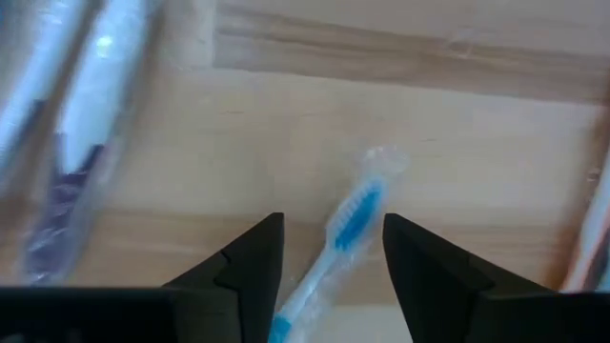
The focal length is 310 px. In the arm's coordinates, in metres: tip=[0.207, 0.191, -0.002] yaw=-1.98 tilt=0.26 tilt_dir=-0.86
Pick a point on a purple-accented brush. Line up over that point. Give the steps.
Purple-accented brush: pixel (60, 181)
Where the gripper would land: (329, 216)
Error right in the picture ≈ -0.092 m
Error up in the picture ≈ 0.016 m
Picture right, in the arm's axes = (cos(yaw), sin(yaw)) = (cos(-1.98), sin(-1.98)) = (-0.398, -0.917)
Picture up, in the arm's axes = (-sin(yaw), cos(yaw)) = (0.917, -0.398)
Move = error right × picture right + error up × picture up = -0.092 × (-0.398, -0.917) + 0.016 × (0.917, -0.398) = (0.051, 0.078) m
Goal = tip + move = (0.207, 0.191) + (0.051, 0.078) = (0.258, 0.269) m
Distance to move = √(0.051² + 0.078²) = 0.093 m
Lined up before moving (within 0.02 m)? 0.093 ≥ 0.02, so no
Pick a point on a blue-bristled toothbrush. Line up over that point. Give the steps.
Blue-bristled toothbrush: pixel (348, 224)
Where the gripper would land: (329, 216)
Error right in the picture ≈ 0.007 m
Error up in the picture ≈ -0.004 m
Picture right, in the arm's axes = (cos(yaw), sin(yaw)) = (cos(-1.98), sin(-1.98)) = (-0.398, -0.917)
Picture up, in the arm's axes = (-sin(yaw), cos(yaw)) = (0.917, -0.398)
Move = error right × picture right + error up × picture up = 0.007 × (-0.398, -0.917) + (-0.004) × (0.917, -0.398) = (-0.006, -0.005) m
Goal = tip + move = (0.207, 0.191) + (-0.006, -0.005) = (0.201, 0.186) m
Distance to move = √((-0.006)² + (-0.005)²) = 0.008 m
Lined up before moving (within 0.02 m)? 0.008 < 0.02, so yes
